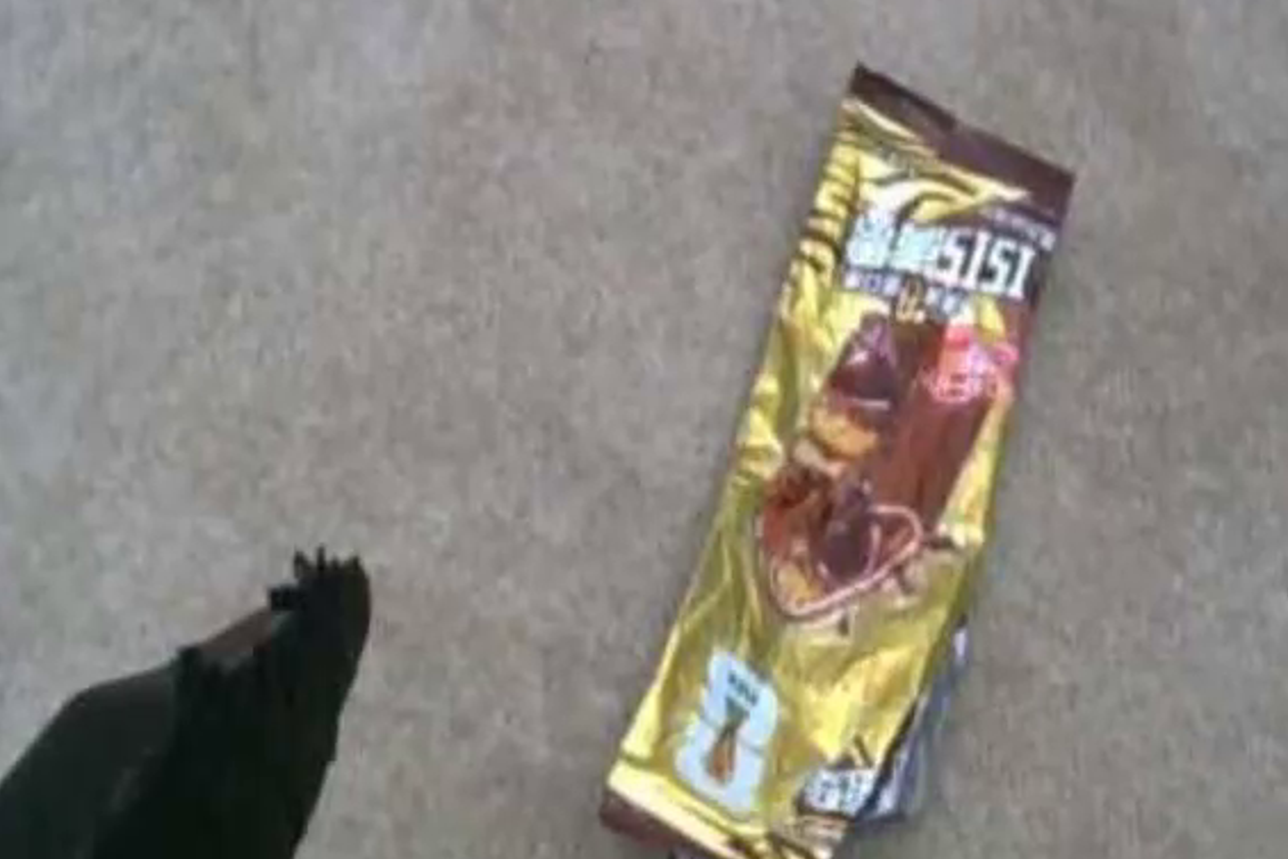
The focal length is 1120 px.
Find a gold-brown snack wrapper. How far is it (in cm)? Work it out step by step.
Pixel: (833, 588)
Endpoints: (735, 454), (985, 540)
Apparent size = √((985 - 735)² + (540 - 454)²) = 264 px
Physical size ≈ 7.1 cm
Distance from the camera = focal length × physical size / apparent size = 1120 × 7.1 / 264 = 30.1 cm
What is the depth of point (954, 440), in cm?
32.2
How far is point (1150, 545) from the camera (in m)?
0.321
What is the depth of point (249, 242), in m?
0.336
